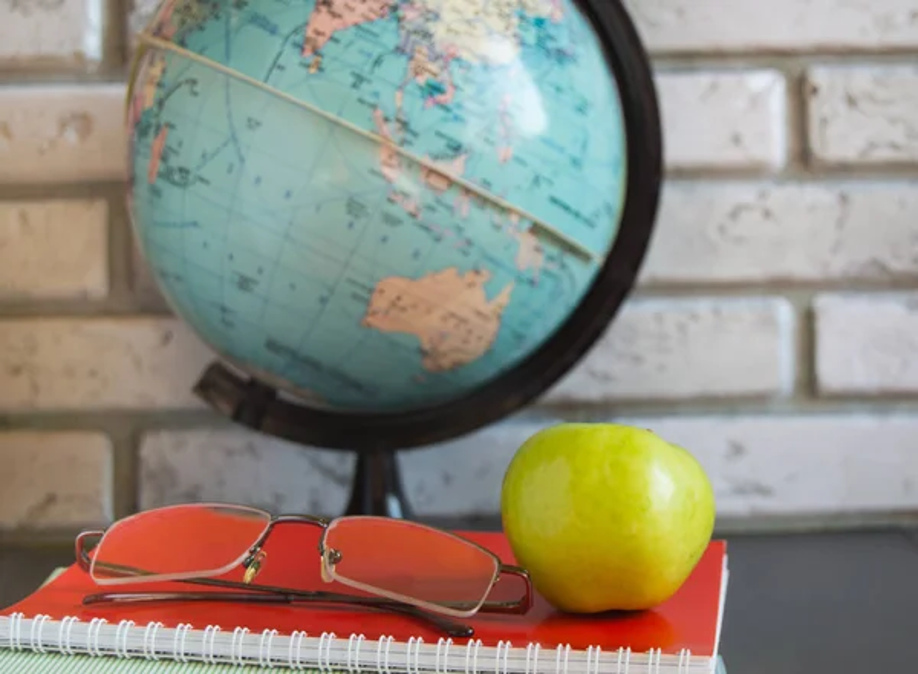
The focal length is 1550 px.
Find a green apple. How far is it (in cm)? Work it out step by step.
Location: (606, 515)
Edge pixels: (501, 494), (710, 536)
Apparent size = √((710 - 501)² + (536 - 494)²) = 213 px
Physical size ≈ 6.4 cm
Distance from the camera = focal length × physical size / apparent size = 1550 × 6.4 / 213 = 46.6 cm
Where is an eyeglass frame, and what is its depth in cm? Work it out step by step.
Location: (308, 595)
Edge pixels: (78, 562), (528, 595)
Apparent size = √((528 - 78)² + (595 - 562)²) = 451 px
Physical size ≈ 14.0 cm
Distance from the camera = focal length × physical size / apparent size = 1550 × 14.0 / 451 = 48.1 cm
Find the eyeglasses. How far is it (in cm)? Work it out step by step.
Location: (343, 561)
Edge pixels: (77, 543), (530, 582)
Apparent size = √((530 - 77)² + (582 - 543)²) = 455 px
Physical size ≈ 14.5 cm
Distance from the camera = focal length × physical size / apparent size = 1550 × 14.5 / 455 = 49.4 cm
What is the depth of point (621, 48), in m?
0.568
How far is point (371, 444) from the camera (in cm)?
58.3
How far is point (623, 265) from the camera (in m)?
0.574
